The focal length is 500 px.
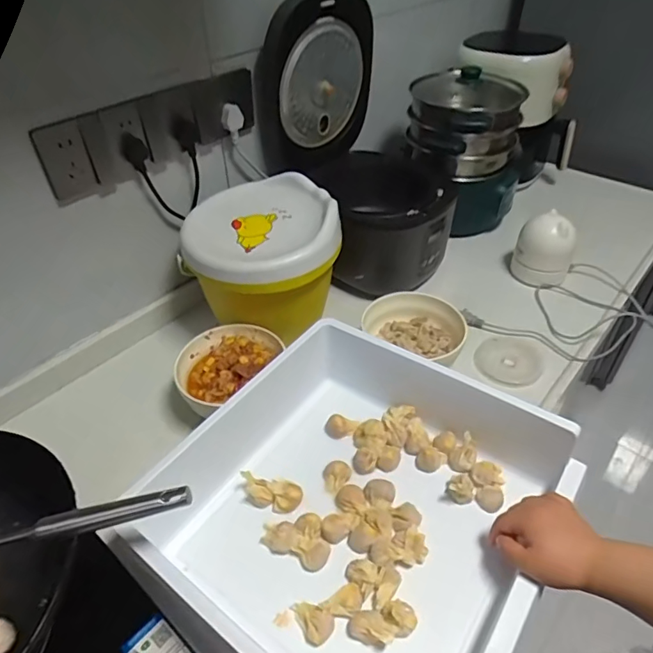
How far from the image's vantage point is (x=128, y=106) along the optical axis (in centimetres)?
66.9

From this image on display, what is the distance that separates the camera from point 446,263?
37.49 inches

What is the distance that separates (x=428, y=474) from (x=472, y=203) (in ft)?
2.033

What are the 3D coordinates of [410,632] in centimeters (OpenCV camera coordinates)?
(8.3, 29.9, 48.7)

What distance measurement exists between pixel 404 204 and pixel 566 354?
41.9 cm

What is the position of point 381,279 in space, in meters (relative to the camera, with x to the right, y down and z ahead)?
(0.100, -0.086, 0.904)

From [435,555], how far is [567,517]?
0.481ft

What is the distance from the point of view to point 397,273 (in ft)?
2.927

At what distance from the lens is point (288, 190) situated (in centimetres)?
79.5

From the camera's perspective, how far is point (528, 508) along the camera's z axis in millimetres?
521

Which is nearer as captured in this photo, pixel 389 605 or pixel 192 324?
pixel 389 605

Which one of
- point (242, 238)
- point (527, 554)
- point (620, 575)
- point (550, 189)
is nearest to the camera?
point (620, 575)

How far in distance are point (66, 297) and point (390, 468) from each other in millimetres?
537

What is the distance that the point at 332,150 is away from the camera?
941 millimetres

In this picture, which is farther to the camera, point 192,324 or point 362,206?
point 362,206

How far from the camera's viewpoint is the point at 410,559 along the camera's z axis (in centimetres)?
53.7

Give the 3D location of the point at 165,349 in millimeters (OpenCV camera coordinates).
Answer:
(-259, 37, 801)

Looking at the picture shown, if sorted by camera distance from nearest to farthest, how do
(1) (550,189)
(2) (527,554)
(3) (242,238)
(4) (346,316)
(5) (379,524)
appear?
(2) (527,554) < (5) (379,524) < (3) (242,238) < (4) (346,316) < (1) (550,189)

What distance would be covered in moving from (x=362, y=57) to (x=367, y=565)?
31.66 inches

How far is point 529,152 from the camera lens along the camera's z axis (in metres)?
1.244

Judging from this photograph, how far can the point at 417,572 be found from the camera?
543 millimetres

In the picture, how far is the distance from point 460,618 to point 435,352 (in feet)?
1.193

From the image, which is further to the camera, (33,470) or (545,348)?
(545,348)
